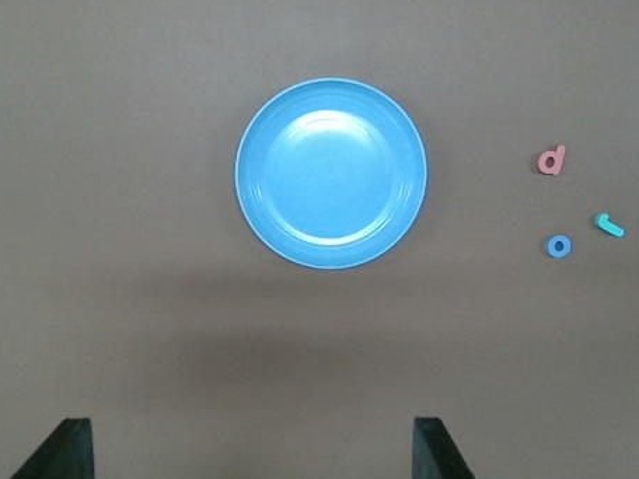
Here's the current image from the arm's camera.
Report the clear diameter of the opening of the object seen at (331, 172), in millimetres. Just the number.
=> 185
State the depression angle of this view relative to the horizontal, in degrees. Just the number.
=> 80
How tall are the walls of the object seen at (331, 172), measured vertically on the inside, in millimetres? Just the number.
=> 19
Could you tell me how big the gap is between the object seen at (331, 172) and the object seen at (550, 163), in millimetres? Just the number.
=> 126
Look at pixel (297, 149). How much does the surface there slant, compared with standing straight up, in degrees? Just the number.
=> 89
